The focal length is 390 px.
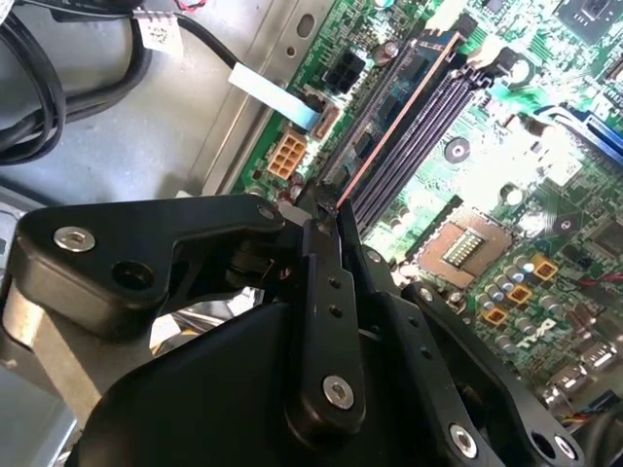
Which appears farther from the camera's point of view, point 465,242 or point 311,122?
point 465,242

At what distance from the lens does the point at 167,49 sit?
129 mm

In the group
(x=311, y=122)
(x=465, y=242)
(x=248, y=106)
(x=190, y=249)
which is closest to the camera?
(x=190, y=249)

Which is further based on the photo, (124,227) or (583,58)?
(583,58)

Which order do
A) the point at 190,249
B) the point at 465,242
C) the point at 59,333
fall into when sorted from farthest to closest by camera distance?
the point at 465,242 → the point at 190,249 → the point at 59,333

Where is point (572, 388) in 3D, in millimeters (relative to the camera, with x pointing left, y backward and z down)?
(-171, -248, 101)

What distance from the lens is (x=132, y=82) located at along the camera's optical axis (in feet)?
0.546

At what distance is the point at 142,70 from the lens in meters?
0.165

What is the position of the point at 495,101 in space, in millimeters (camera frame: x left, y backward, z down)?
(-81, -166, -57)

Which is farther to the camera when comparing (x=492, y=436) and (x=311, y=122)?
(x=311, y=122)

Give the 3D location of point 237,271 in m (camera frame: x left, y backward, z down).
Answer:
(0.021, -0.108, 0.011)

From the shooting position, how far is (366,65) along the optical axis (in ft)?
0.514

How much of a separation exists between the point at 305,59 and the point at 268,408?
5.39 inches

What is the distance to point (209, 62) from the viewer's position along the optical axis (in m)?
0.171

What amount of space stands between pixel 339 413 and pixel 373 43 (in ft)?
0.462

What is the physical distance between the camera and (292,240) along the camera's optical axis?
0.118 m

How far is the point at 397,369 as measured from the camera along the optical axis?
3.18 inches

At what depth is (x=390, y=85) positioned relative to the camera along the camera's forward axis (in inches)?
6.18

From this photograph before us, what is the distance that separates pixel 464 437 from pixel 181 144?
0.171m

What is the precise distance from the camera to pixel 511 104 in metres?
0.167

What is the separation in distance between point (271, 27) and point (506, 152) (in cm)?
12.0

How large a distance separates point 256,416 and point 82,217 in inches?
2.00

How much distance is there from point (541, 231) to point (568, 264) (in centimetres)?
3.0
